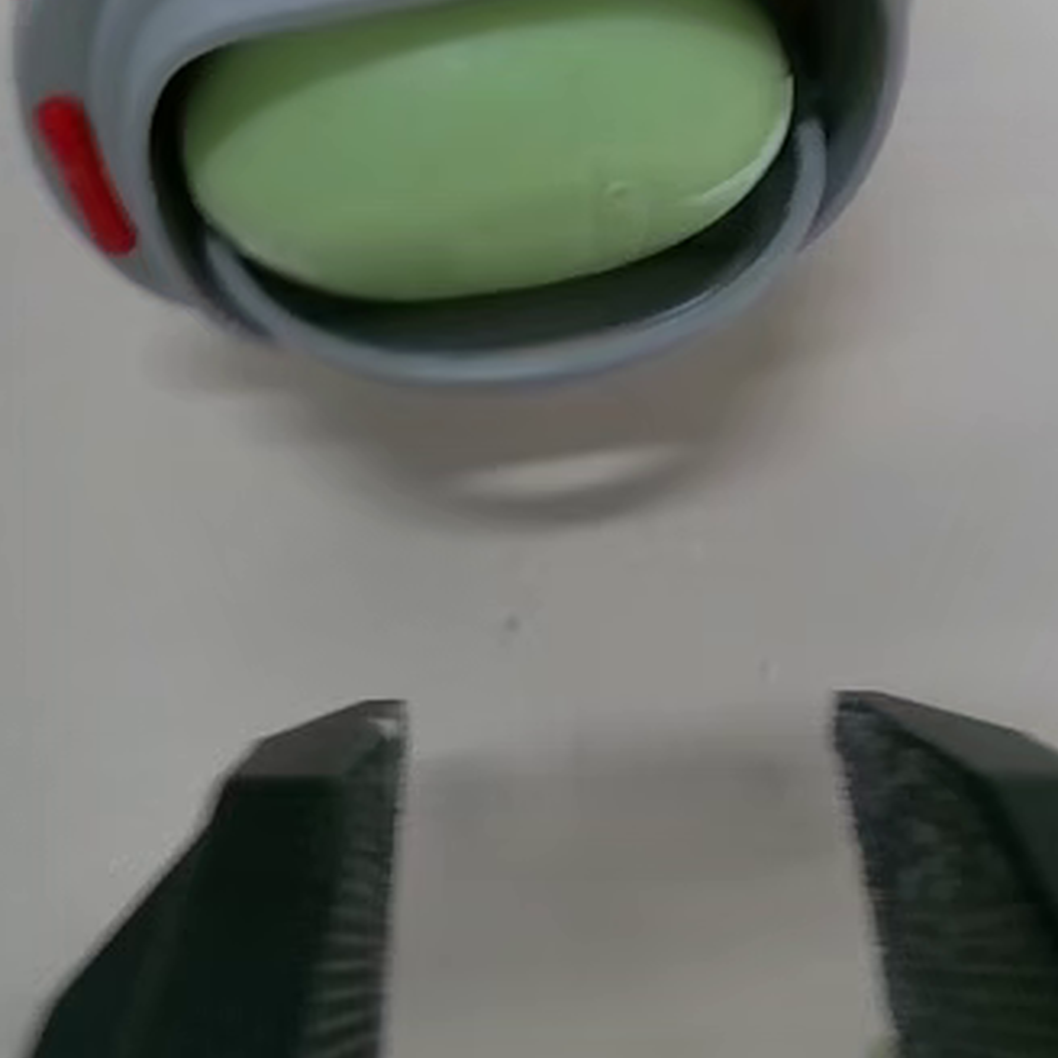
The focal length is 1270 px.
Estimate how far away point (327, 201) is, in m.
0.09
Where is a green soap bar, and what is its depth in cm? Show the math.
Location: (530, 137)
Endpoints: (197, 198), (787, 89)
Apparent span = sqrt((787 - 197)^2 + (198 - 89)^2) = 600 px
Actual span: about 4.6 cm
Depth = focal length * actual span / apparent span = 1270 * 4.6 / 600 = 9.7 cm
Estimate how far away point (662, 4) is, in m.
0.09
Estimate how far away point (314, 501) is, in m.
0.13
